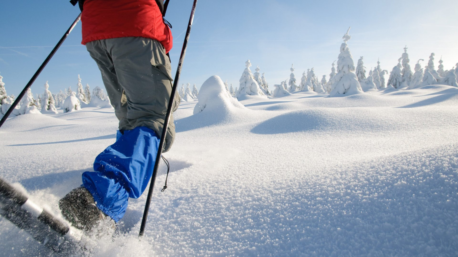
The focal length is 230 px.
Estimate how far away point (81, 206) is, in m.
0.805
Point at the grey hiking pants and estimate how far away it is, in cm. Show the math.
Pixel: (136, 82)
Endpoints: (114, 38), (169, 148)
Size in the image = √((169 − 114)² + (148 − 38)²) = 123 px
True size ≈ 60.5 cm
Distance from the camera = focal length × true size ÷ size in the image = 230 × 60.5 ÷ 123 = 113.1 cm
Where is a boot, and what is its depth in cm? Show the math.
Pixel: (81, 209)
Endpoints: (65, 195), (96, 224)
Size in the image = √((96 − 65)² + (224 − 195)²) = 42 px
True size ≈ 14.6 cm
Distance from the camera = focal length × true size ÷ size in the image = 230 × 14.6 ÷ 42 = 80.0 cm
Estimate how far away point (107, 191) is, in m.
0.831
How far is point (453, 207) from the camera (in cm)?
70.3
